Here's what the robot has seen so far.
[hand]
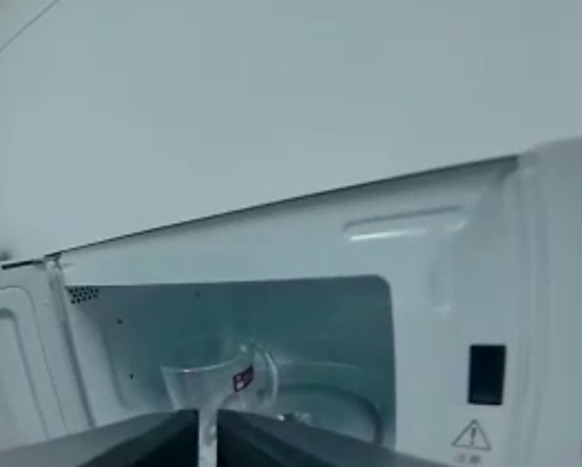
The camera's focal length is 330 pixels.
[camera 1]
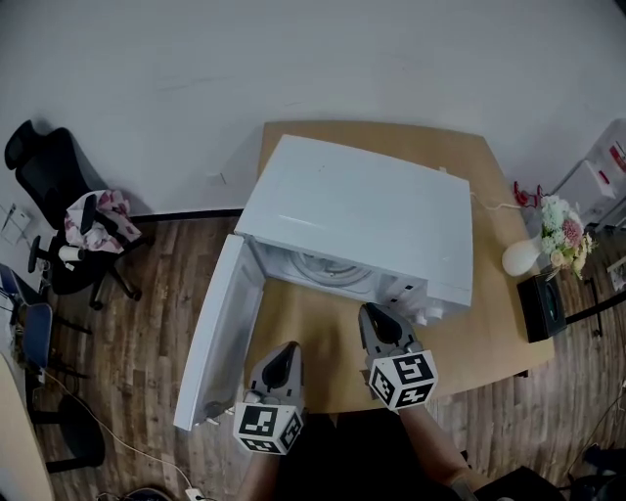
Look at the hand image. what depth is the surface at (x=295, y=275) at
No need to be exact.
0.14 m
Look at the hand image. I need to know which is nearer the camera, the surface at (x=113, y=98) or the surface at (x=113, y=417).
The surface at (x=113, y=417)
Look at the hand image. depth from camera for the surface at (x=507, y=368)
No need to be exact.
0.10 m
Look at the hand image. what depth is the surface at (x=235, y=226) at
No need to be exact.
0.15 m
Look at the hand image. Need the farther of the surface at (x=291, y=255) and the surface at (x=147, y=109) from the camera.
The surface at (x=147, y=109)
